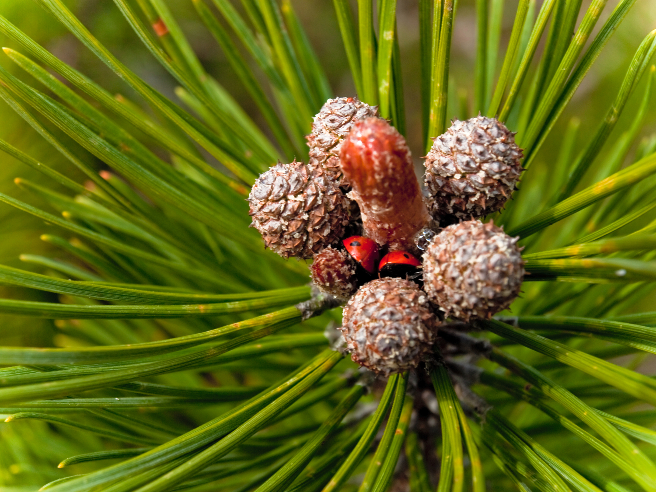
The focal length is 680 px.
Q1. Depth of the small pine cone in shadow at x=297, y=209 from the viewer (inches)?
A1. Somewhere near 3.8 in.

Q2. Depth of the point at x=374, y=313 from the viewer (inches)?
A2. Somewhere near 3.4 in.

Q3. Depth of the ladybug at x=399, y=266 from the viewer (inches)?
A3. Somewhere near 3.7 in.

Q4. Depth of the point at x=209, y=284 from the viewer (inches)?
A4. Somewhere near 4.8 in.

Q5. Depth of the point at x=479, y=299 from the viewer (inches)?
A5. Somewhere near 3.3 in.

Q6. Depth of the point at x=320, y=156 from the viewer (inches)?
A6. Somewhere near 4.0 in.

